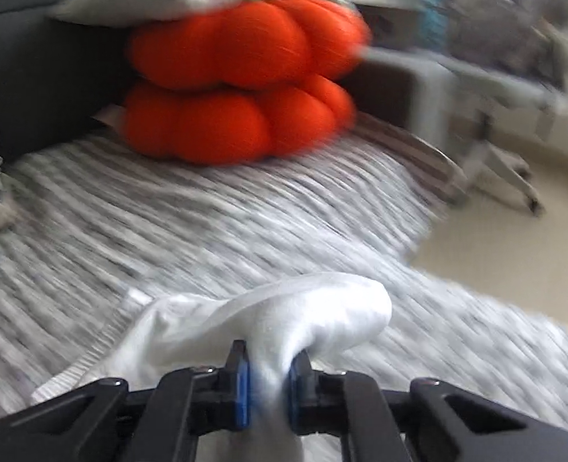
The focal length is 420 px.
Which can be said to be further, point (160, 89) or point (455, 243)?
point (455, 243)

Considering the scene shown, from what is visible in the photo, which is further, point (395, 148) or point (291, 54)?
point (395, 148)

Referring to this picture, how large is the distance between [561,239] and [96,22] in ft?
4.683

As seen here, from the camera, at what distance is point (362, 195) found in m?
0.579

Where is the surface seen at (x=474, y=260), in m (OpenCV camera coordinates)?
(0.525, 0.077, 1.091)

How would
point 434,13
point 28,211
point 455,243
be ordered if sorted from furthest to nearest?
1. point 434,13
2. point 455,243
3. point 28,211

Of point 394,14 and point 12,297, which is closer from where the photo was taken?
point 12,297

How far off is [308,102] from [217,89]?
129 mm

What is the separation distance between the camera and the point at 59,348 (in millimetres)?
279

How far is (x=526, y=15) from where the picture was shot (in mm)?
1125

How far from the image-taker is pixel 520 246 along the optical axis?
45.82 inches

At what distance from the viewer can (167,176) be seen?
21.85 inches

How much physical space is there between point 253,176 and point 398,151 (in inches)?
10.98

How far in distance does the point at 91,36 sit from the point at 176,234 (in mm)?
492

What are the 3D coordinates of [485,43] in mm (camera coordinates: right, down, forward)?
(684, -637, 1228)

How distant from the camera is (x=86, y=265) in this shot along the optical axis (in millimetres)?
391

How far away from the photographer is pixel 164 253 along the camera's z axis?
408mm

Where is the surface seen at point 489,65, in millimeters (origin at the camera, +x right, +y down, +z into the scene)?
(688, -555, 1231)

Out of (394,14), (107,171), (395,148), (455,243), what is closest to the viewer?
(107,171)

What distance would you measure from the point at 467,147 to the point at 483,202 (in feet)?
0.869

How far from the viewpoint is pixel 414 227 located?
611mm

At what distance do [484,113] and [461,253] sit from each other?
63.5cm

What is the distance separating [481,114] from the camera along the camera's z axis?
1.432 metres
